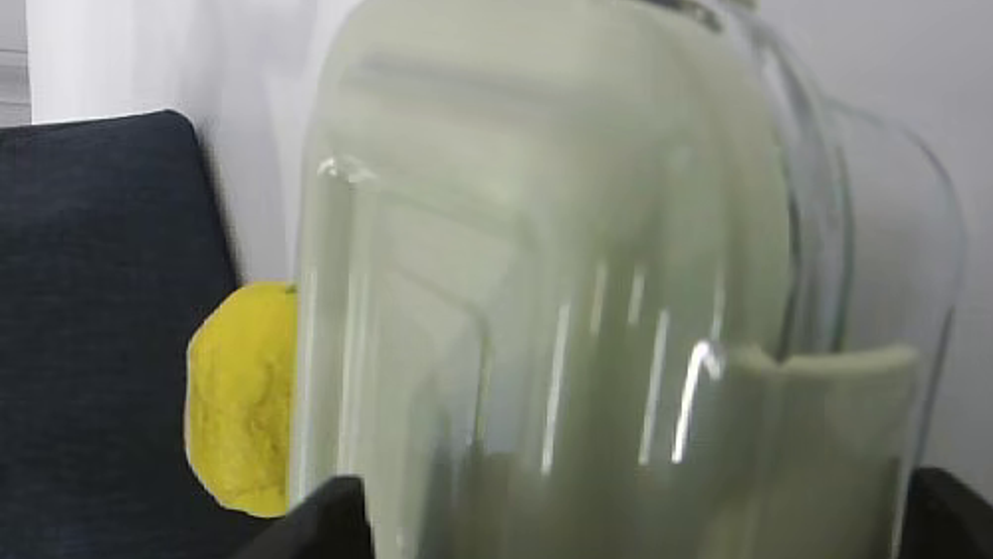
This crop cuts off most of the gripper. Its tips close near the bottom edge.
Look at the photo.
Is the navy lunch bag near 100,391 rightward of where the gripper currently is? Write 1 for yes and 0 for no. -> 0
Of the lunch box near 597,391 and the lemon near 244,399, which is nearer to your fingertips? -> lunch box
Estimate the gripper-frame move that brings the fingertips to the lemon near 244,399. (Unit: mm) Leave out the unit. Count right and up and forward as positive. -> (-101, -52, 136)
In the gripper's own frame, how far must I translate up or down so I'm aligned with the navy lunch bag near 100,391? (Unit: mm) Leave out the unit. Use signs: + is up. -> -73
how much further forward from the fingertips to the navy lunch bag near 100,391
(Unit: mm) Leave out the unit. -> 180
